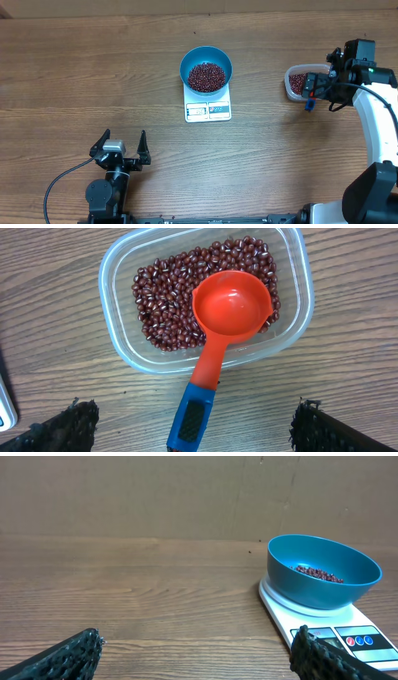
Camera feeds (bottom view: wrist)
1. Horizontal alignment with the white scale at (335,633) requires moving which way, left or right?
right
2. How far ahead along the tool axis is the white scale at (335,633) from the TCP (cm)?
15.3 cm
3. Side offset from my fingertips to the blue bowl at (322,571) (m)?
right: 0.241 m
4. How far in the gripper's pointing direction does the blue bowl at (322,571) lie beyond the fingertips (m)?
0.280 m
